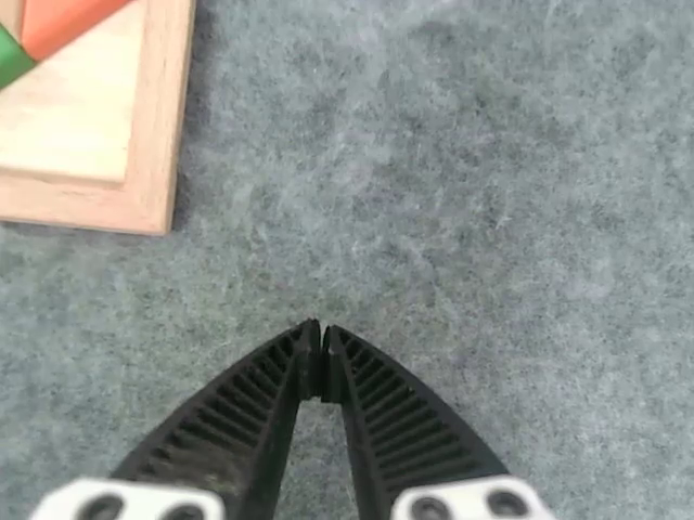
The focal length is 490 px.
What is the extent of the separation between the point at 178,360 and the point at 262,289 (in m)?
0.027

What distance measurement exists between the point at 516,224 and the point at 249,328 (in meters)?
0.084

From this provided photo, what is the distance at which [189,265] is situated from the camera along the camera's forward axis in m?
0.126

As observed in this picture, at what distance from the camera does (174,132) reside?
0.396 feet

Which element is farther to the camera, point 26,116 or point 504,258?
point 504,258

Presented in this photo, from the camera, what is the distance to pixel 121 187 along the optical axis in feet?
0.391

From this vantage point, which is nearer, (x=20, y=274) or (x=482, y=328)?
(x=20, y=274)

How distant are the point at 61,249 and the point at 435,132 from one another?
10.4cm

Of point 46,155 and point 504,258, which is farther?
point 504,258

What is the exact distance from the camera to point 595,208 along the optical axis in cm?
15.4

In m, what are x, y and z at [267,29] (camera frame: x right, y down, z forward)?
(-0.025, -0.063, 0.133)

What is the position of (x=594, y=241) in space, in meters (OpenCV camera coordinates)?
(0.074, -0.006, 0.153)

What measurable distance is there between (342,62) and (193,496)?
0.114 m

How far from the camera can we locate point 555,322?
14.9cm

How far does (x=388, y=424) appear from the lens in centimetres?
9.4

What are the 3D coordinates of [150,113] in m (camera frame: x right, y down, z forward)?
(-0.051, -0.036, 0.121)

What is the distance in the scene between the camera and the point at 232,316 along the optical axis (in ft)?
0.420

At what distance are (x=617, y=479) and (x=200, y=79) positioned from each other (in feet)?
0.553

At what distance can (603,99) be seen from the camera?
156 millimetres

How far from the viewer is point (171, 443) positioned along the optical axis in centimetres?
8.5
